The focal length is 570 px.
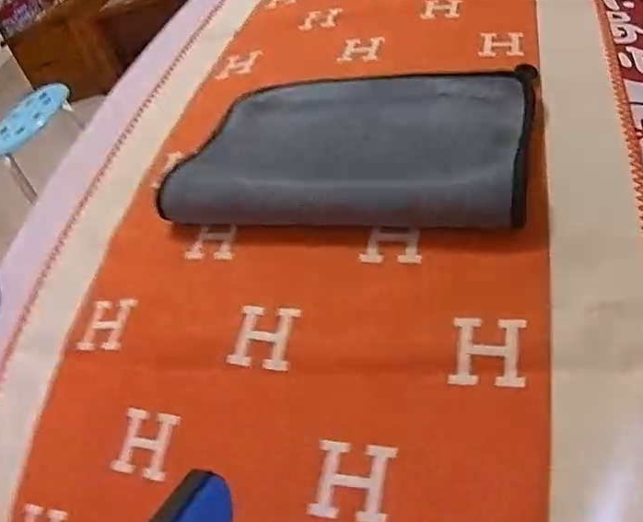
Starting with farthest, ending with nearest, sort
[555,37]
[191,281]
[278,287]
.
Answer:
[555,37], [191,281], [278,287]

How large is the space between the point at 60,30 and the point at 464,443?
266.2 centimetres

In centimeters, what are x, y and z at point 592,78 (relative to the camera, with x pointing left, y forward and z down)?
(-23.7, 45.2, -17.3)

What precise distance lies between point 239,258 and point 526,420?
0.800ft

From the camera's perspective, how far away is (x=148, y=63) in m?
0.732

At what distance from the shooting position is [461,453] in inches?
11.22

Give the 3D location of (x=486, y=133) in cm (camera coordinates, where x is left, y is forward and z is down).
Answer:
(-12.4, 41.7, -10.0)

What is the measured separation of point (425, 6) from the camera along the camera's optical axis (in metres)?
0.610

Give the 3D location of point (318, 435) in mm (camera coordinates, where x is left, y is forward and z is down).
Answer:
(4, 320, 101)

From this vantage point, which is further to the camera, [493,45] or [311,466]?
[493,45]

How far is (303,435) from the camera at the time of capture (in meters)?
0.323

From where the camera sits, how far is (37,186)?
2230 millimetres

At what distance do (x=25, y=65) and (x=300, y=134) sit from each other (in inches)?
105.08

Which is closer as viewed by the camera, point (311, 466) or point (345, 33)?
point (311, 466)

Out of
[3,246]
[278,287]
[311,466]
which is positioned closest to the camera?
[311,466]

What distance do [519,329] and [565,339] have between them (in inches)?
1.13

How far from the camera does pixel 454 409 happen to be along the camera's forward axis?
303mm

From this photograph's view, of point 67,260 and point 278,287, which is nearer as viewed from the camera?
point 278,287

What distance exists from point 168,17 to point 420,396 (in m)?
2.411

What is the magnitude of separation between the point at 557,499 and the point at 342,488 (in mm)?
118

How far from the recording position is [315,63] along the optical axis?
0.587 meters

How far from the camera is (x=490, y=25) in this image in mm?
551

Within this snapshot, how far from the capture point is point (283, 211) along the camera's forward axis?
1.382ft
